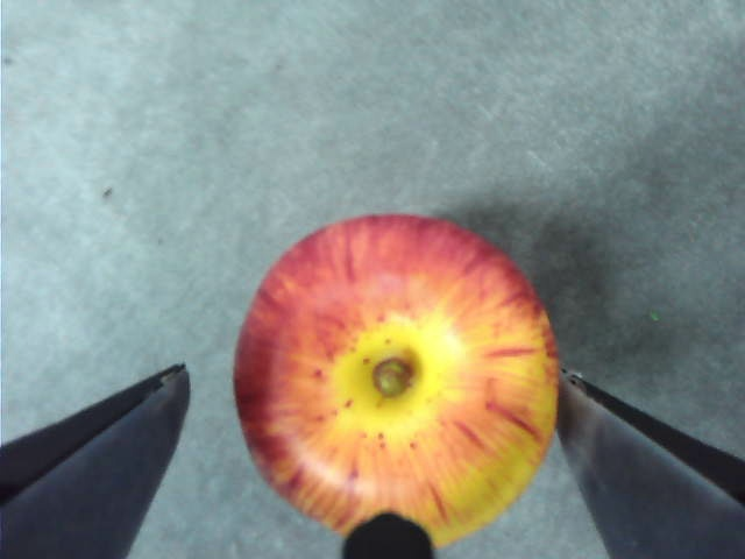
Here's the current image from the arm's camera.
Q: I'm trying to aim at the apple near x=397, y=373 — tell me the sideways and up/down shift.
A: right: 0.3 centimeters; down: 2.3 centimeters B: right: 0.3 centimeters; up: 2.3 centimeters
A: B: right: 0.3 centimeters; up: 2.3 centimeters
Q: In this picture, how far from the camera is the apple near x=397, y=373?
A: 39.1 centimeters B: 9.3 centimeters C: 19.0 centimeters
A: B: 9.3 centimeters
